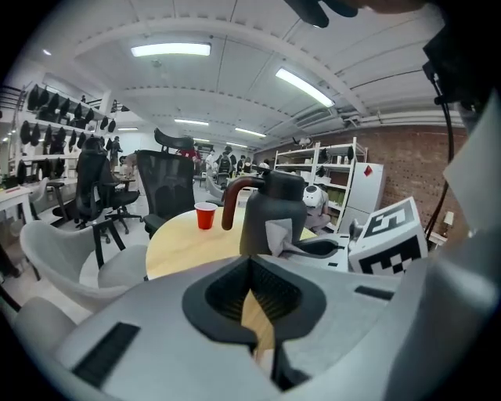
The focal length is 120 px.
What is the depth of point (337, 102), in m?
1.88
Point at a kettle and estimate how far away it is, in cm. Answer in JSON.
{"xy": [277, 200], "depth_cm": 20.5}
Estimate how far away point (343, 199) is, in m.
2.15
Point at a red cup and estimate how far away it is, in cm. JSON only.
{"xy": [206, 211], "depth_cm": 35.0}
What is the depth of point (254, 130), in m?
4.88
